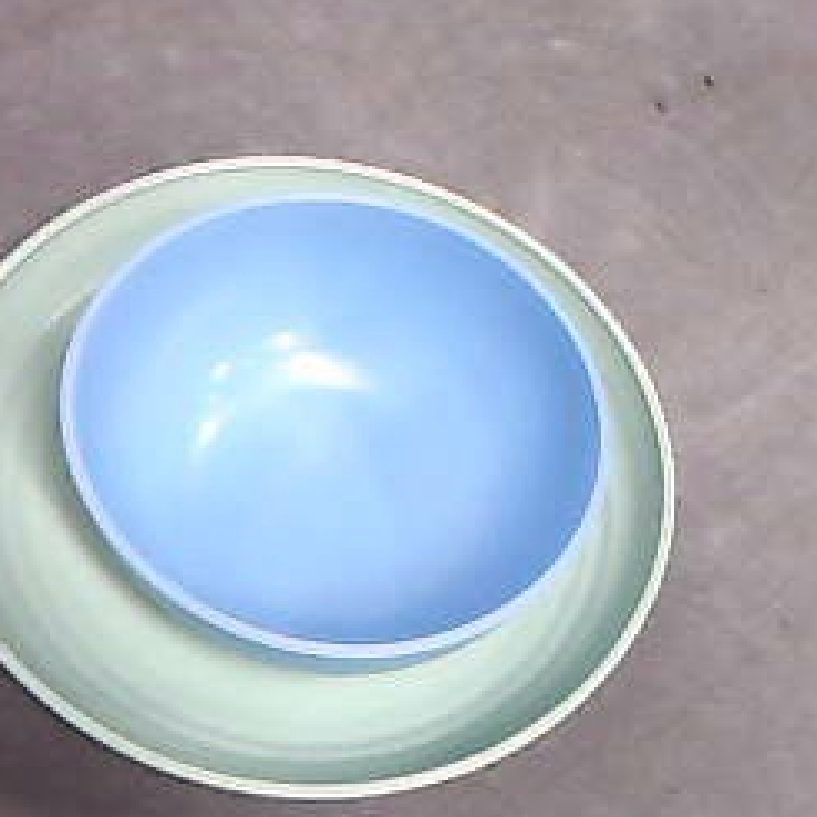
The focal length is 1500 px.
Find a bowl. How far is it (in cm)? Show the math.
Position in the image: (337, 436)
Opposite edges: (64, 428), (602, 428)
Size in the image = 602 − 64 = 538 px
Actual size ≈ 14.1 cm
Distance = focal length × actual size ÷ size in the image = 1500 × 14.1 ÷ 538 = 39.3 cm
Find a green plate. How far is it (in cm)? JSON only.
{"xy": [190, 702], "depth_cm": 37.9}
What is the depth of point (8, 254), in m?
0.446
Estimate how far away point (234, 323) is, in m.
0.425
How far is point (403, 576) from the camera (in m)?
0.413
